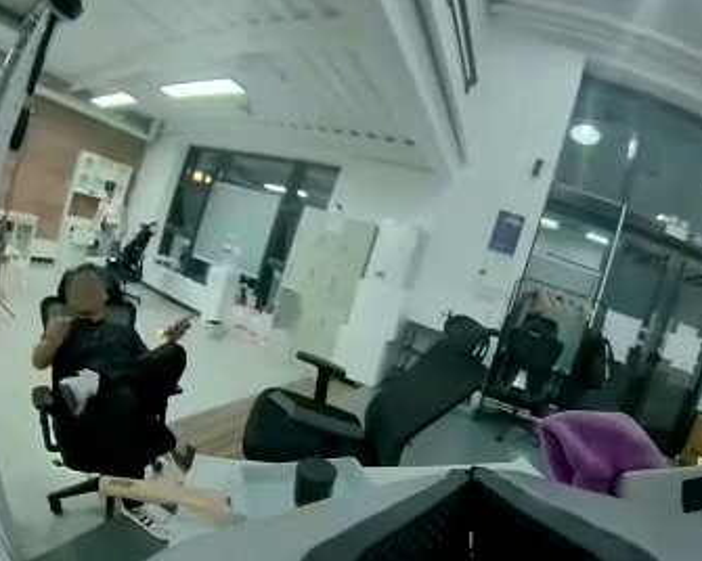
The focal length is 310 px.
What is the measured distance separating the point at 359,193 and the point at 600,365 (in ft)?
10.816

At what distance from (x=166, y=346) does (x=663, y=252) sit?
4.425 metres

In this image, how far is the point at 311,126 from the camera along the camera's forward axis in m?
4.137

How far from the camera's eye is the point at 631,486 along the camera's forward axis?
4.60 inches

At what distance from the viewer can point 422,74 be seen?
6.429ft

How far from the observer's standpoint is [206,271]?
5.028m

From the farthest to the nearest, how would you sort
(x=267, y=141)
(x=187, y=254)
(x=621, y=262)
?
(x=187, y=254)
(x=267, y=141)
(x=621, y=262)

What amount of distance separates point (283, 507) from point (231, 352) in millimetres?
3387

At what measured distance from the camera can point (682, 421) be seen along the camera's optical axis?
2103 millimetres

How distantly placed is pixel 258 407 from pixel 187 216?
4947 mm

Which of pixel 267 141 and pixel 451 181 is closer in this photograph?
pixel 451 181

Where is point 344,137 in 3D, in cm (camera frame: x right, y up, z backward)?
(-14.3, 178.3, -396.0)

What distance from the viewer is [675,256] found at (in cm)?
239.1

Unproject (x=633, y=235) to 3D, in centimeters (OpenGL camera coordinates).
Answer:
(309.5, 61.8, -263.9)

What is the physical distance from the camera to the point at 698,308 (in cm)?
219.7

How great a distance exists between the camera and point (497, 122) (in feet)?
10.625

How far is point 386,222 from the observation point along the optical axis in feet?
10.794

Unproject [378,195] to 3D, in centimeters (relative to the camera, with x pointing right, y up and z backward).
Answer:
(28.6, 98.7, -370.8)

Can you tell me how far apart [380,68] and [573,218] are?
2.511 metres

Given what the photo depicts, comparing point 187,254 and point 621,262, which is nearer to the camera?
point 621,262

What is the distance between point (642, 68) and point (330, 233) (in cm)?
427.5

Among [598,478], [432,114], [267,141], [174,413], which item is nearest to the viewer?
[598,478]

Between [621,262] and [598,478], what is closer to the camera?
[598,478]
